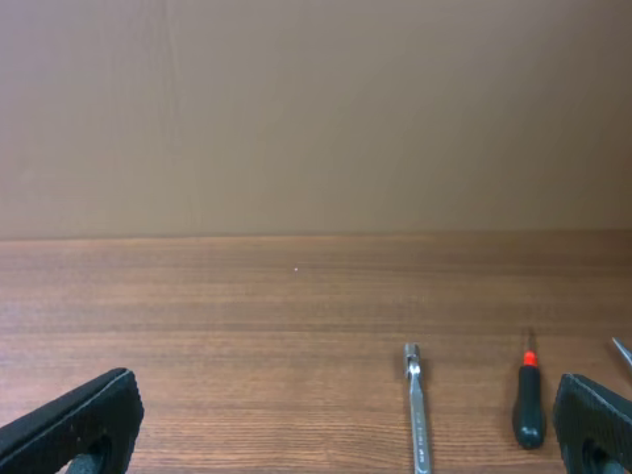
which is deeper the spot at pixel x=98, y=447 or the plain wall at pixel x=323, y=119
The plain wall at pixel x=323, y=119.

Could you tell me how far apart the plain wall at pixel x=323, y=119 and the wrench at pixel x=419, y=408 really are?
39.0 centimeters.

I need the actual distance from the spot at pixel x=21, y=108 to the spot at pixel x=551, y=353, not the on-screen one.
70.2 centimeters.

does the spot at pixel x=21, y=108 sit closer to the lens than the wrench at pixel x=419, y=408 does
Write 1 for yes and 0 for no.
0

depth of the spot at pixel x=551, y=353
37.6 centimeters.

What's the distance from my viewpoint to the spot at pixel x=124, y=98?
57.9 centimeters.

Which one is farther, camera-wise: the spot at pixel x=425, y=310 or the spot at pixel x=191, y=148?
The spot at pixel x=191, y=148.

If I'm looking through this camera, how far away is the spot at pixel x=583, y=157?
57.1 centimeters.

